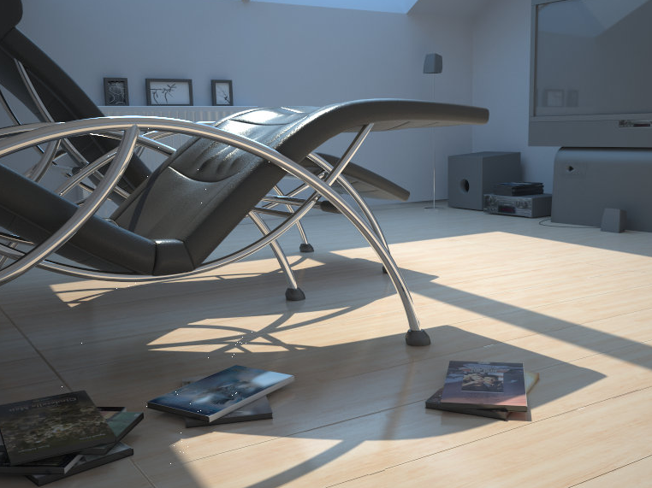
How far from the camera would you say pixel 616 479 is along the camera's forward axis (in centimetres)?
133

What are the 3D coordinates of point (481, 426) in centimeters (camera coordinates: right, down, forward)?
(33, 39, 160)

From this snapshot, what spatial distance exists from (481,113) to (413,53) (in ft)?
12.5

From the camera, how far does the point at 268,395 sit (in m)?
1.84

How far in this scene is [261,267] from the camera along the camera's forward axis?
11.8 feet

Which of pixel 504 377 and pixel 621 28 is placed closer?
pixel 504 377

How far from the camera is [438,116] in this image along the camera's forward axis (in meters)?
2.25

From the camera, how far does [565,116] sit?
4.84m

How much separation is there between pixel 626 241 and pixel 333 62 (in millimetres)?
2581

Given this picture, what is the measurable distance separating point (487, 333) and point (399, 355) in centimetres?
36

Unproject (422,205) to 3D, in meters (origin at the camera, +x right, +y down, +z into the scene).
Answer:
(0.79, -0.32, 6.21)

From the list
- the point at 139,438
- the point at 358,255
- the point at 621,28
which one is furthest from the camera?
the point at 621,28

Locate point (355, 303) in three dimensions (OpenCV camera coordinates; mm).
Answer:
(109, 220, 2780)

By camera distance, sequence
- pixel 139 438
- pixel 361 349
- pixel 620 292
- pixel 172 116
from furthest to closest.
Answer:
1. pixel 172 116
2. pixel 620 292
3. pixel 361 349
4. pixel 139 438

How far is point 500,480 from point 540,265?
2224 millimetres

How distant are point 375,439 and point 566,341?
911mm

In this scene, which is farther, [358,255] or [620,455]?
[358,255]

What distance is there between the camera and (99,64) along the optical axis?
15.7 feet

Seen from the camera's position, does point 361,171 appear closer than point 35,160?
Yes

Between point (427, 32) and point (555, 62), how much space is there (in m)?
1.43

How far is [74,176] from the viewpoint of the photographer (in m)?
2.63

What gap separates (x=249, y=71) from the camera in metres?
5.30

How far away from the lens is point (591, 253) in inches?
147
